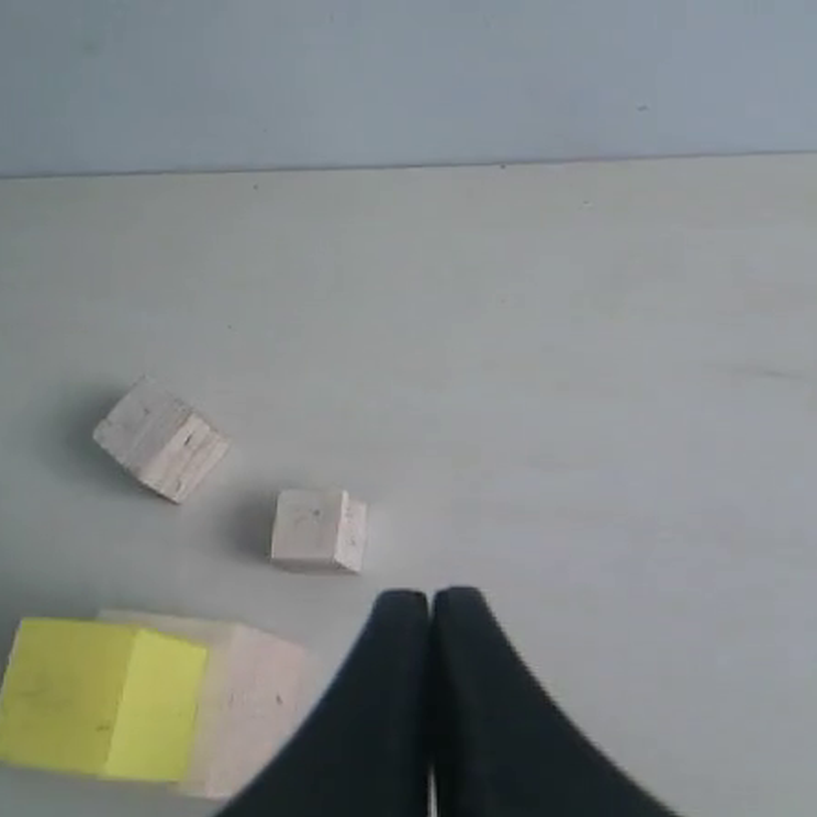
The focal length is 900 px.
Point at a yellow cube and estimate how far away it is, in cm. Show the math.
Pixel: (98, 698)
Opposite edges: (5, 682), (195, 716)
Size in the image = √((195 - 5)² + (716 - 682)²) = 193 px
Actual size ≈ 8.1 cm
Distance = focal length · actual size / size in the image = 900 · 8.1 / 193 = 37.8 cm
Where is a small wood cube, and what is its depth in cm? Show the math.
Pixel: (167, 445)
Opposite edges: (117, 402), (204, 476)
Size in the image = √((204 - 117)² + (476 - 402)²) = 114 px
Actual size ≈ 6.8 cm
Distance = focal length · actual size / size in the image = 900 · 6.8 / 114 = 53.7 cm
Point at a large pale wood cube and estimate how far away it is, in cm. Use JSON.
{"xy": [248, 702], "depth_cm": 44.1}
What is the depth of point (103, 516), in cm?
58.0
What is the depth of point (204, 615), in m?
0.529
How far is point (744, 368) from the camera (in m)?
0.485
